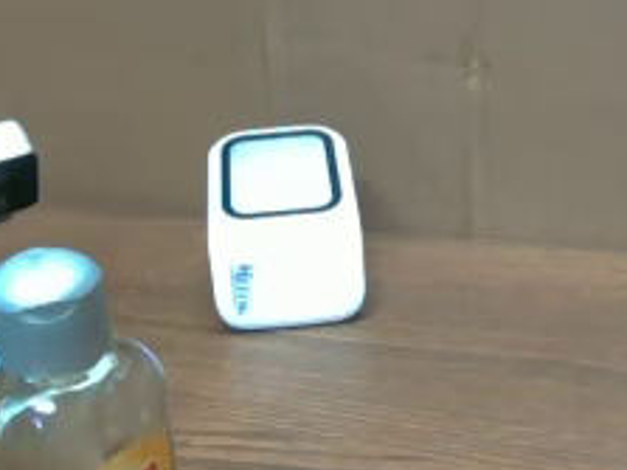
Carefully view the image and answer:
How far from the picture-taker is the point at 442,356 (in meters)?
0.503

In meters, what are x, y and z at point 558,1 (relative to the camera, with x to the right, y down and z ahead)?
(0.151, -0.143, 0.569)

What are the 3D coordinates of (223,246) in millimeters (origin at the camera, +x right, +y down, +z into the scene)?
(-52, 7, 528)

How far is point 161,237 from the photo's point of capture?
698mm

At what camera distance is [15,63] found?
75.6cm

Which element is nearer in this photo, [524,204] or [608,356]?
[608,356]

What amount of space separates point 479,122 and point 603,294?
0.470 ft

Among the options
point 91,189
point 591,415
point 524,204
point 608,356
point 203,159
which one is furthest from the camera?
point 91,189

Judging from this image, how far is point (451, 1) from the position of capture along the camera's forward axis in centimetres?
59.4

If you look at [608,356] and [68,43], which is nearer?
[608,356]

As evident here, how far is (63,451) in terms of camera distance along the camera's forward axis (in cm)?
24.1

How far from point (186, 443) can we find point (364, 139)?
0.287 metres

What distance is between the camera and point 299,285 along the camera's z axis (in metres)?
0.531

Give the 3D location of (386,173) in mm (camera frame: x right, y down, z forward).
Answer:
(52, -44, 656)

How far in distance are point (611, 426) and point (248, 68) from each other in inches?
14.59

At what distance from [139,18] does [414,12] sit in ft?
0.704

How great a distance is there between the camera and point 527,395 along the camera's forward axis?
0.457 m

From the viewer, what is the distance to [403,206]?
0.661m

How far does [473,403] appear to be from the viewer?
17.93 inches

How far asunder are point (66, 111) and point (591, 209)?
422 mm

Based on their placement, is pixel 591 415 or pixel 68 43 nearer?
pixel 591 415

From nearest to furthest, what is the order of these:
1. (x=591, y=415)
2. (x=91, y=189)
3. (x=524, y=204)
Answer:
(x=591, y=415) < (x=524, y=204) < (x=91, y=189)
